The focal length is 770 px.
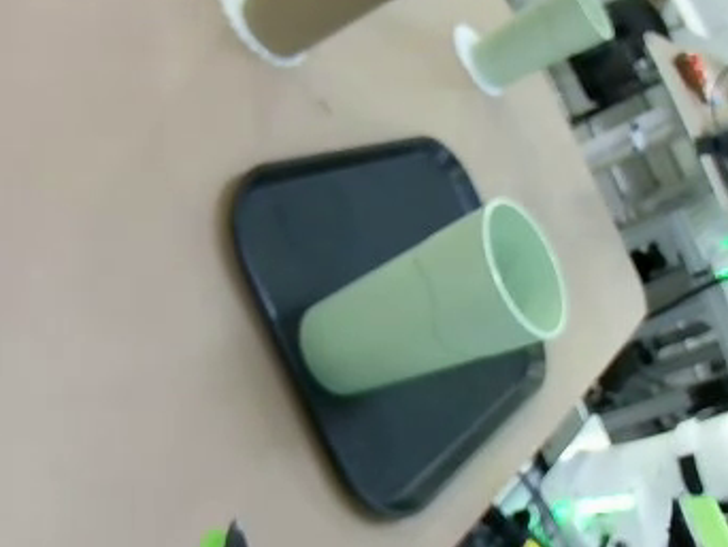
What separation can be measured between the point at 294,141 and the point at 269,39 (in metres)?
0.085

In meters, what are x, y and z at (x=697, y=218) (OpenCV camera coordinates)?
(1.047, -0.171, 2.286)

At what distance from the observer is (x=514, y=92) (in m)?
0.978

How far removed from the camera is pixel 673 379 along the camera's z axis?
2608 mm

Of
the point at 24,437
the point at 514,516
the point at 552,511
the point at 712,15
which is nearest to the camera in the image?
the point at 24,437

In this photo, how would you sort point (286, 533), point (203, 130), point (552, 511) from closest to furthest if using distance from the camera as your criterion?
point (286, 533) → point (203, 130) → point (552, 511)

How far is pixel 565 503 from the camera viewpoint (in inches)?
37.44

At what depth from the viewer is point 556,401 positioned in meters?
0.755

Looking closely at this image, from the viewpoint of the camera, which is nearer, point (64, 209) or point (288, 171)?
point (64, 209)

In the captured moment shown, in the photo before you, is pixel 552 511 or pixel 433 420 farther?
pixel 552 511

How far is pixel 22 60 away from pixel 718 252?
2.220 meters

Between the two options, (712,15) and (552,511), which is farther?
(712,15)

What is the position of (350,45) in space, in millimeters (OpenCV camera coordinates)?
(-14, -212, 701)

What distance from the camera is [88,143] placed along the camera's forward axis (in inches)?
17.16

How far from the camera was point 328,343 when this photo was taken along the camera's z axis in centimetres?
49.2

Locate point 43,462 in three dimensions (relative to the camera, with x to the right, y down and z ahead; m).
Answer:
(-0.156, 0.092, 0.348)

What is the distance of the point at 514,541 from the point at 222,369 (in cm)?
50.6

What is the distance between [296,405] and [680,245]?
2068mm

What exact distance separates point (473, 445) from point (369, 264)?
0.165m

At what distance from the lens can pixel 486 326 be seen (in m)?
0.419

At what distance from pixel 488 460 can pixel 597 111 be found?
3.011 m

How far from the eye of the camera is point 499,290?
404 millimetres

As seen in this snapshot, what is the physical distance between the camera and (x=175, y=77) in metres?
0.513
